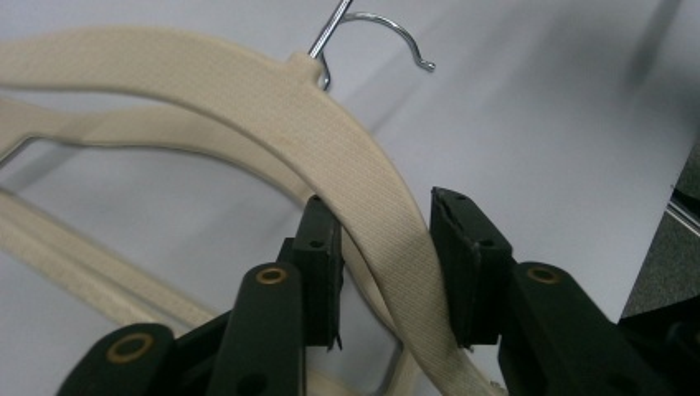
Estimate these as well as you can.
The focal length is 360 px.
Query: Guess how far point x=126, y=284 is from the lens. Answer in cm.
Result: ~10.9cm
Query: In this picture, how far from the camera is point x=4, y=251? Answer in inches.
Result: ~4.2in
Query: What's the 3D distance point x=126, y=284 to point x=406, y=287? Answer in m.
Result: ~0.086m
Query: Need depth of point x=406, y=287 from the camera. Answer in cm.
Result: ~8.2cm
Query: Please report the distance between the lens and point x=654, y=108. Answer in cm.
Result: ~18.3cm
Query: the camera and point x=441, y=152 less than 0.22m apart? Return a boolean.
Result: True
